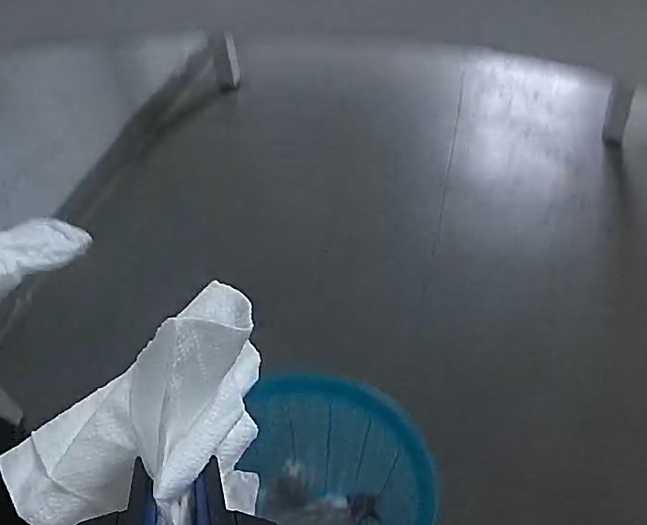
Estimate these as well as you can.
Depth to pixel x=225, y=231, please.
Maybe 1109 mm.
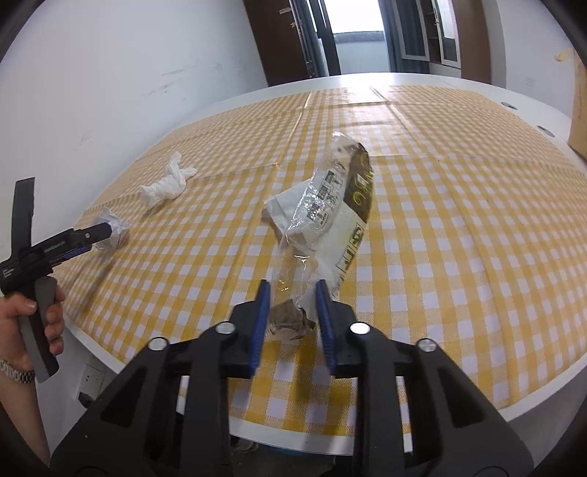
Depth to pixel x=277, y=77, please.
Maybe 1939 mm.
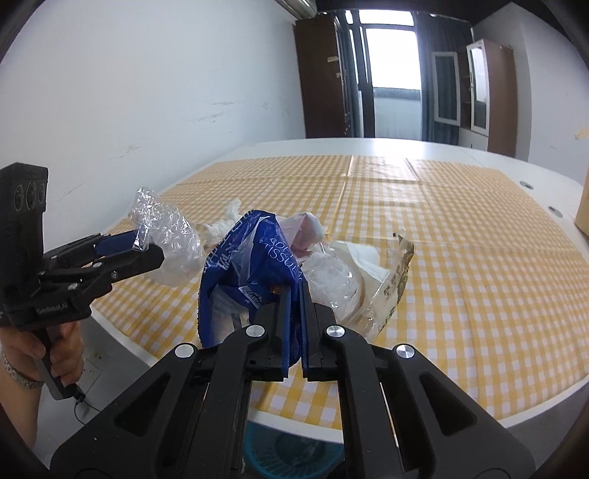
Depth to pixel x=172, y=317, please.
Maybe 239 mm.
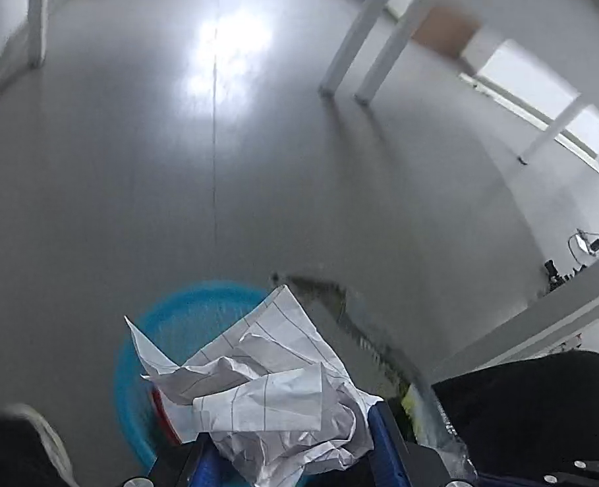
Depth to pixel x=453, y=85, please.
Maybe 2124 mm.
